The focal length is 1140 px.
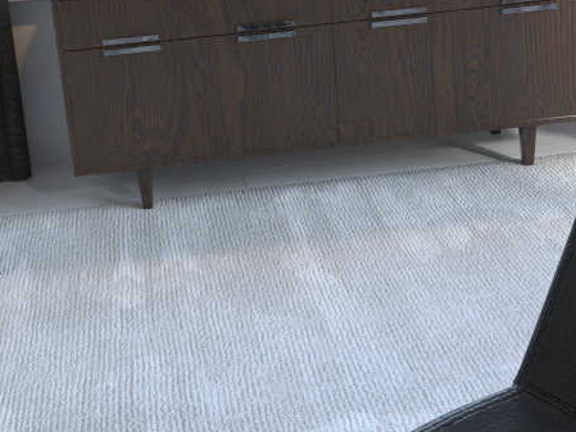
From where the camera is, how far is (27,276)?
2695mm

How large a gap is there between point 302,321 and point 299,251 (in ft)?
1.15

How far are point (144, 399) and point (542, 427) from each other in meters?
1.02

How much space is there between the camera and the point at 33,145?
3396mm

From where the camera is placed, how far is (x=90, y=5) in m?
2.77

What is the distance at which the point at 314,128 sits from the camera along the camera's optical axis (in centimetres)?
297

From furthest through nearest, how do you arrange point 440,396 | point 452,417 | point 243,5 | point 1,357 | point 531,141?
1. point 531,141
2. point 243,5
3. point 1,357
4. point 440,396
5. point 452,417

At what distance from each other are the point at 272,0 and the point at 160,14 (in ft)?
0.93

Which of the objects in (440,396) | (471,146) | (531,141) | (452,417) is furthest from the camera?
(471,146)

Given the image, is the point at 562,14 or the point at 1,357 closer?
the point at 1,357

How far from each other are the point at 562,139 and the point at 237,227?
1048mm

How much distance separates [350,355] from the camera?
2260 mm

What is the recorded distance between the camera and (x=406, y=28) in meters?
2.90

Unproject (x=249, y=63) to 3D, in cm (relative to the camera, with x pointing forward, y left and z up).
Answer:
(288, 10, 39)

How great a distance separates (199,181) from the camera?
3206mm

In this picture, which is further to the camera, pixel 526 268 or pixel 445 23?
pixel 445 23

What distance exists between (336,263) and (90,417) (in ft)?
2.51

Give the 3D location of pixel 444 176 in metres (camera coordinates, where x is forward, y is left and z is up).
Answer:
(3.10, -0.42, 0.11)

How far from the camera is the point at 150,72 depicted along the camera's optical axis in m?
2.85

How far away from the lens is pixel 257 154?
9.77 feet

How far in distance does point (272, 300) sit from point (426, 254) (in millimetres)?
404

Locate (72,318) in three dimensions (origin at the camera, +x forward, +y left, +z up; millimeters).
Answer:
(2472, 466, -220)
